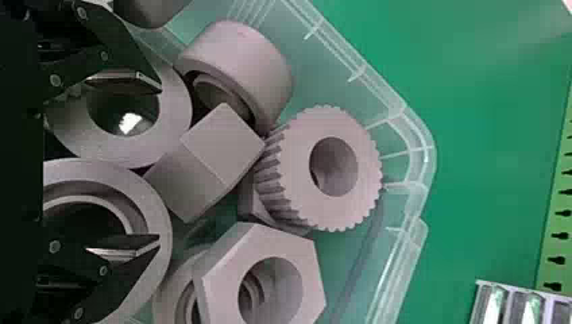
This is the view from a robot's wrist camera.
The distance between the lens and the spot at pixel (418,223) is 0.231 m.
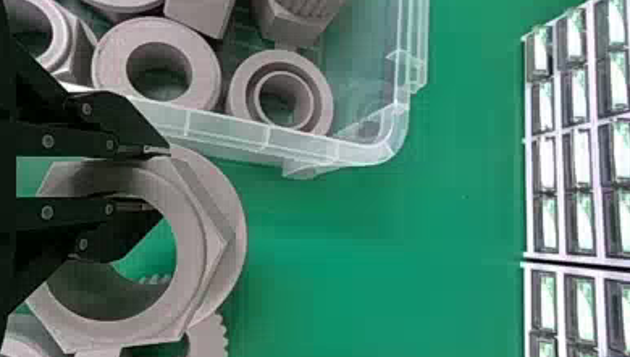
The distance between the lens and the spot at pixel (78,7) is 0.298 m.
